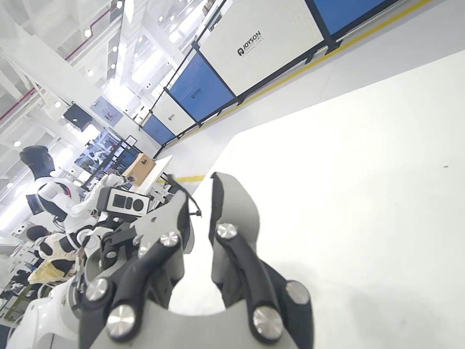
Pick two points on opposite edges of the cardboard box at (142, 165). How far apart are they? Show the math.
Physical size ≈ 25.1 cm
Edges: (133, 177), (149, 158)
Apparent size = √((149 − 133)² + (177 − 158)²) = 25 px
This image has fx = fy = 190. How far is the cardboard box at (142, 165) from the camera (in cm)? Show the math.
Depth = focal length × physical size ÷ apparent size = 190 × 25.1 ÷ 25 = 190.8 cm
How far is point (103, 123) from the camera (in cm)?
409.1
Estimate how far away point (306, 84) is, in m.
2.02
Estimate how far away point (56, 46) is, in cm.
351.1
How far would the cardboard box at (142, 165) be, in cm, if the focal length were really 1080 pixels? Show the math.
Depth = focal length × physical size ÷ apparent size = 1080 × 25.1 ÷ 25 = 1084.3 cm
